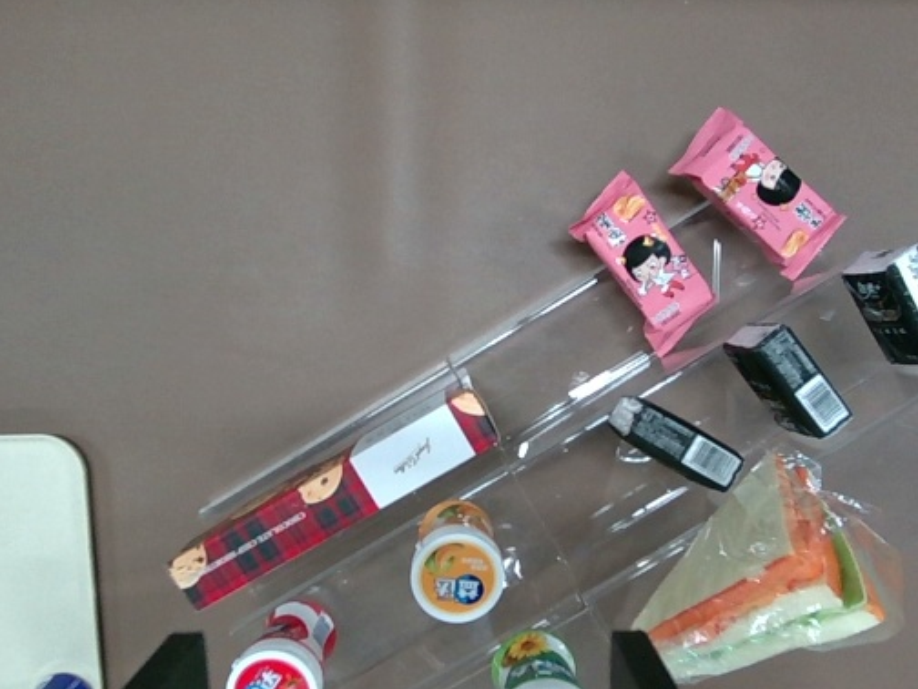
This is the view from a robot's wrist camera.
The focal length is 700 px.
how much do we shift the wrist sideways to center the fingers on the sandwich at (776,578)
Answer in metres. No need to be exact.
Roughly 0.16 metres right.
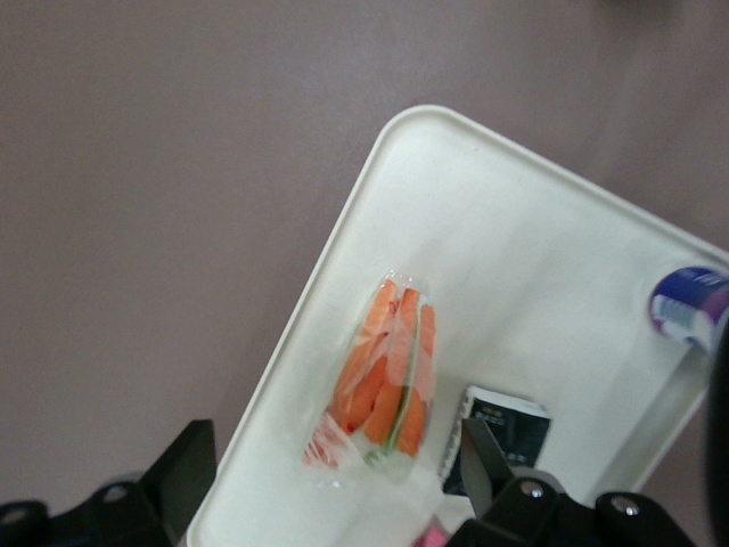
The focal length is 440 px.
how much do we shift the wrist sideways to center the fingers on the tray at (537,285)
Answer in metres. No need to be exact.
Roughly 0.12 metres right.
